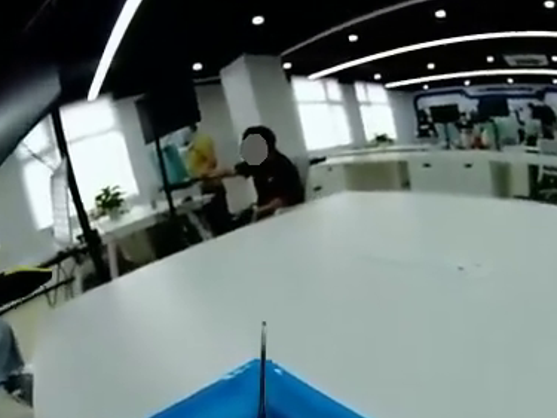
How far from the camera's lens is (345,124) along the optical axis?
5981 millimetres

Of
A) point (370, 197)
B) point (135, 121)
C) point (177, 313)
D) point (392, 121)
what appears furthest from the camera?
point (392, 121)

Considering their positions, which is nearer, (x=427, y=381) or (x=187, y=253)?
(x=427, y=381)

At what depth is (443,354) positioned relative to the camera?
0.253 meters

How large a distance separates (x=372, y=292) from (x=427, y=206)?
536 millimetres

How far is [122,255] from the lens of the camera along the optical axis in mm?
2640

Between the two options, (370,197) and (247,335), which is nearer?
(247,335)

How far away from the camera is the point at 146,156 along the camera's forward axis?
4.162m

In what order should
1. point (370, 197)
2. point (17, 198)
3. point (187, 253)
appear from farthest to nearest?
point (17, 198)
point (370, 197)
point (187, 253)

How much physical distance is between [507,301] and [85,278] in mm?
2241

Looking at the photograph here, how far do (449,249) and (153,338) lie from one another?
515 mm

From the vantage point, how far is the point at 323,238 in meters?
0.706

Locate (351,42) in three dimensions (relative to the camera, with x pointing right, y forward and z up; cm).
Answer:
(114.8, 437.4, 267.4)

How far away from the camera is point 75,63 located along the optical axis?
2.804 metres

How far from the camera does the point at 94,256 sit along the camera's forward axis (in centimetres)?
90.6

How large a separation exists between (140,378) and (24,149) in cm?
435.2

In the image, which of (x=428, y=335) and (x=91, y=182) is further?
(x=91, y=182)

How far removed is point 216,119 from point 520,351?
4.854 m

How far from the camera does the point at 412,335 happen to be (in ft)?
0.974

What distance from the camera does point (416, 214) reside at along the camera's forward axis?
0.767 meters

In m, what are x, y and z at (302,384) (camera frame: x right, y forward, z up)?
(0.018, 0.190, -0.119)

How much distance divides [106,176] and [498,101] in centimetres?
594.7

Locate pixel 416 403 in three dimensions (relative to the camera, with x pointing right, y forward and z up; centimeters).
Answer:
(11.8, 20.2, -15.2)
